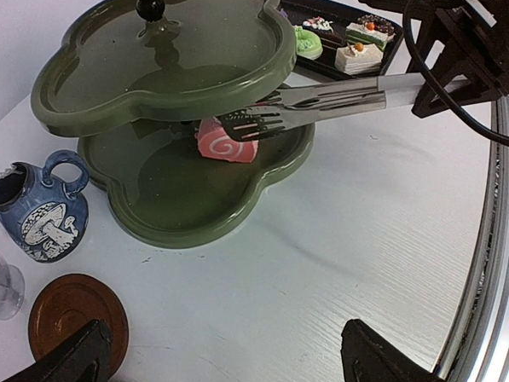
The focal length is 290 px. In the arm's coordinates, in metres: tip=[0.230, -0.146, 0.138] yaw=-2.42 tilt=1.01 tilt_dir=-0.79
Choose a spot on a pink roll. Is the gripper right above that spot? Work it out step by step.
Pink roll: pixel (226, 142)
Where the gripper would land: (244, 348)
Offset right in the image ≈ -0.012 m
Offset up in the image ≈ 0.181 m
Image right, in the arm's axes = (cos(yaw), sin(yaw)) = (cos(-2.42), sin(-2.42)) = (-0.751, -0.661)
Image up, in the arm's axes = (-sin(yaw), cos(yaw)) = (0.661, -0.751)
Move = offset right × image right + offset up × image up = -0.012 × (-0.751, -0.661) + 0.181 × (0.661, -0.751) = (0.129, -0.128) m
New position = tip + move = (0.230, -0.146) + (0.129, -0.128) = (0.359, -0.274) m
Length of the move = √(0.129² + (-0.128)²) = 0.182 m
Lined up (within 0.02 m)? 0.182 ≥ 0.02, so no
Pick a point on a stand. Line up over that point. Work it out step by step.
Stand: pixel (159, 104)
Where the gripper would land: (244, 348)
Offset right in the image ≈ -0.041 m
Offset up in the image ≈ 0.126 m
Image right, in the arm's axes = (cos(yaw), sin(yaw)) = (cos(-2.42), sin(-2.42)) = (-0.751, -0.661)
Image up, in the arm's axes = (-sin(yaw), cos(yaw)) = (0.661, -0.751)
Move = offset right × image right + offset up × image up = -0.041 × (-0.751, -0.661) + 0.126 × (0.661, -0.751) = (0.114, -0.068) m
New position = tip + move = (0.230, -0.146) + (0.114, -0.068) = (0.344, -0.214) m
Length of the move = √(0.114² + (-0.068)²) = 0.133 m
Lined up to begin with (within 0.02 m)? 0.133 ≥ 0.02, so no
